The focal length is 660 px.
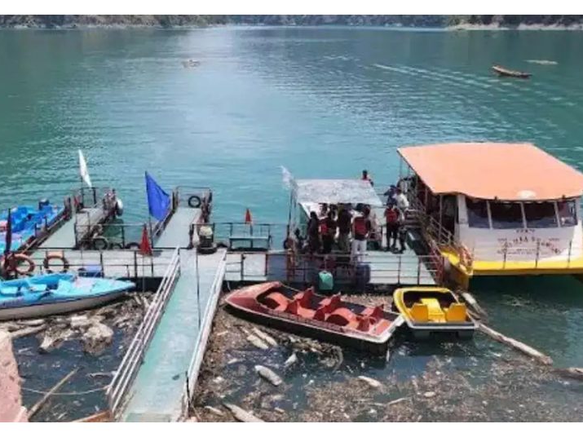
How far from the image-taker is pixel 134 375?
54.6ft

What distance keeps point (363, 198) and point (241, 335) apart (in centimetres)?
626

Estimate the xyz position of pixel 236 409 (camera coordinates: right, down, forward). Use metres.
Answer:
(-1.34, 4.68, 16.09)

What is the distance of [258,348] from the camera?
19.3 m

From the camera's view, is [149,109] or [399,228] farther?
[149,109]

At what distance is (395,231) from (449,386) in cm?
827

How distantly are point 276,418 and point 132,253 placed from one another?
1087 centimetres

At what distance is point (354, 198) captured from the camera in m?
22.4

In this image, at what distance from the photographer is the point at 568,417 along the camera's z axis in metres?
16.4

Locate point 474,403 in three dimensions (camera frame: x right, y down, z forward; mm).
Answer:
(4661, 4716, 16905)

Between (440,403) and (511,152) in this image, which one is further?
(511,152)

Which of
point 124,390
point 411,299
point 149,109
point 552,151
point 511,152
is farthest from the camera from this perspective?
point 149,109

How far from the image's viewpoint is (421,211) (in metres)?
27.1

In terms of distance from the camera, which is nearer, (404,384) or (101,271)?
(404,384)

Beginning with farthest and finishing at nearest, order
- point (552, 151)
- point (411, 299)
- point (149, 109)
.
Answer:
point (149, 109) → point (552, 151) → point (411, 299)

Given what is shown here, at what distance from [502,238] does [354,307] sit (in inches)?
242

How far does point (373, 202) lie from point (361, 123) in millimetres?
43343

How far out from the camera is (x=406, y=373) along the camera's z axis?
1830cm

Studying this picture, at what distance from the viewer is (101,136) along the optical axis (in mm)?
57750

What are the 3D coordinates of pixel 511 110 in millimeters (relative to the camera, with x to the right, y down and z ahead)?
(23103, -11342, 69583)

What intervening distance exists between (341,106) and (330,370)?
57.6m

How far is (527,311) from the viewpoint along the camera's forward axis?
22628 mm

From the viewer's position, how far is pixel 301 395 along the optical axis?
56.2ft
